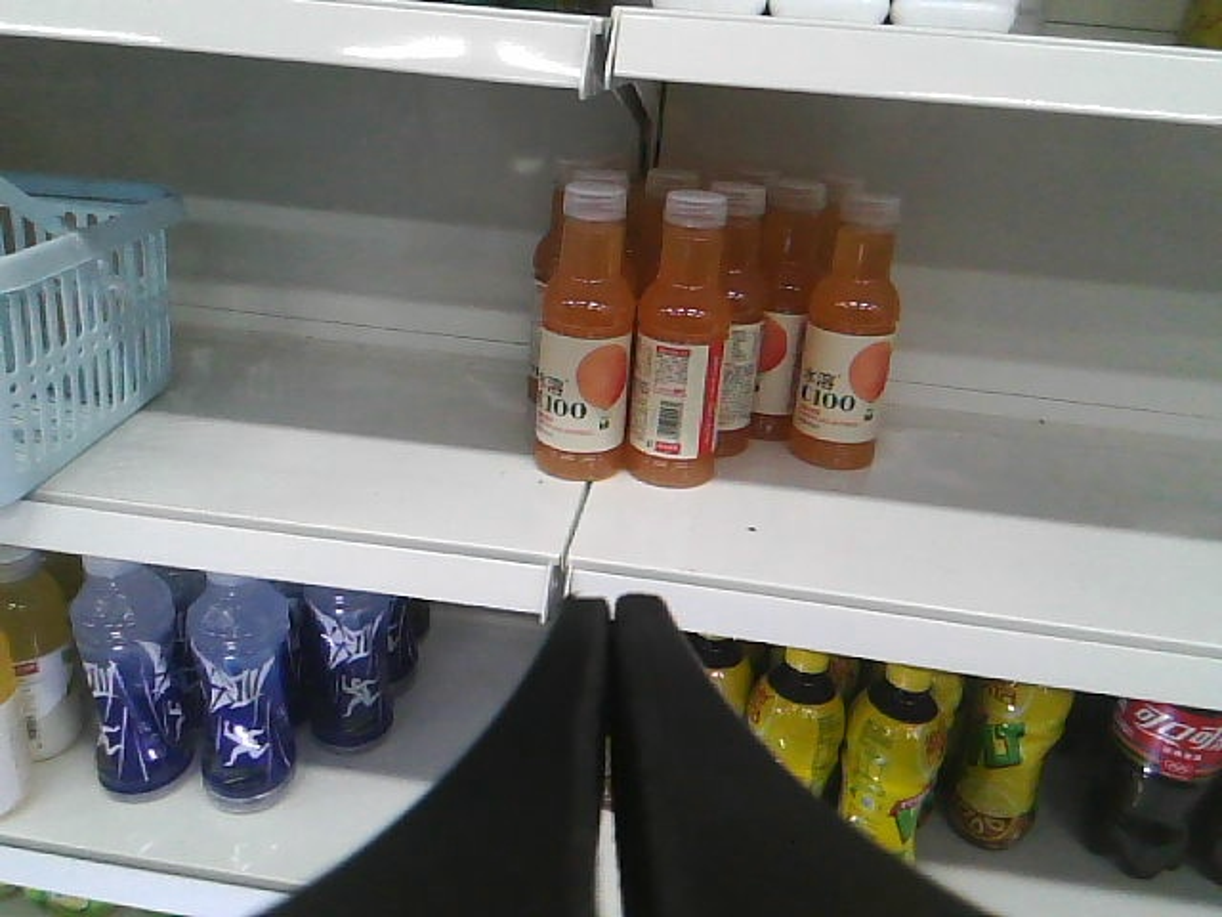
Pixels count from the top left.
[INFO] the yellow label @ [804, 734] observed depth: 0.659 m.
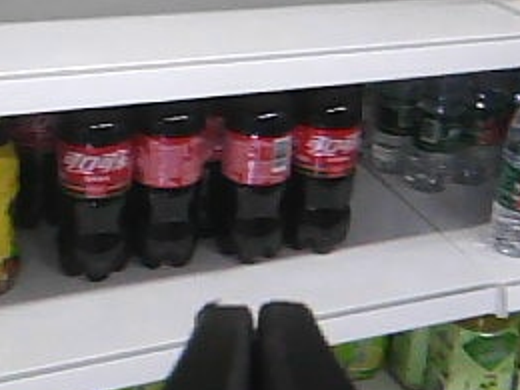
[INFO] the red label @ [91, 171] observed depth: 1.000 m.
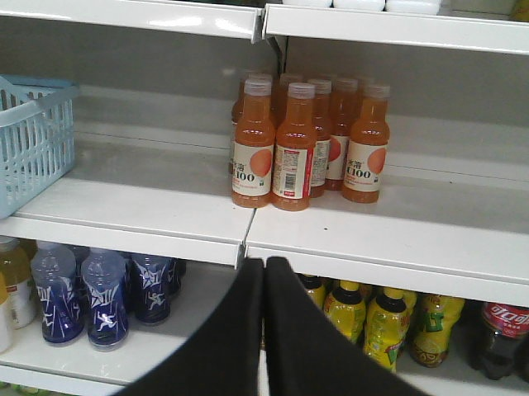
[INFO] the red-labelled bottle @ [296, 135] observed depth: 0.613 m.
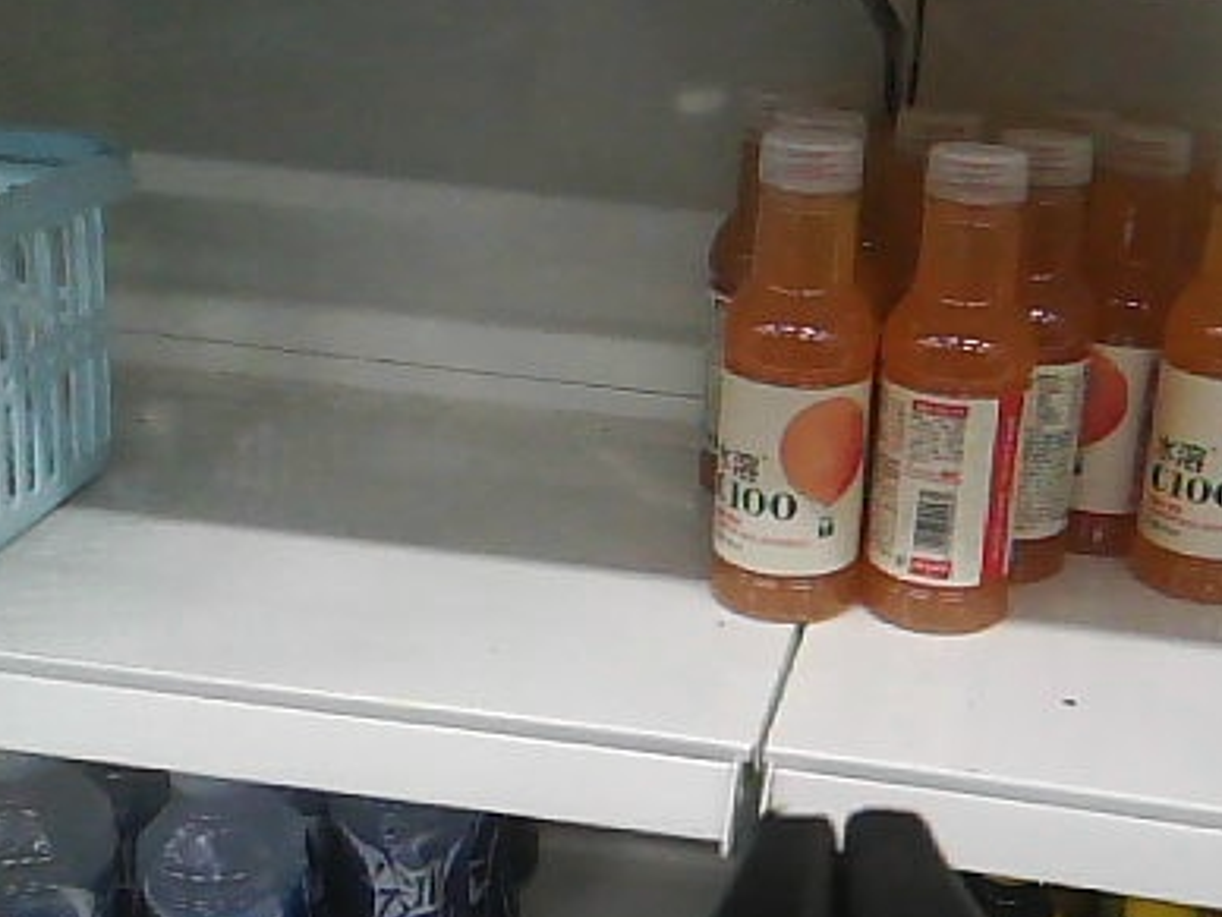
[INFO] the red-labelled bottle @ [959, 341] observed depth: 0.612 m.
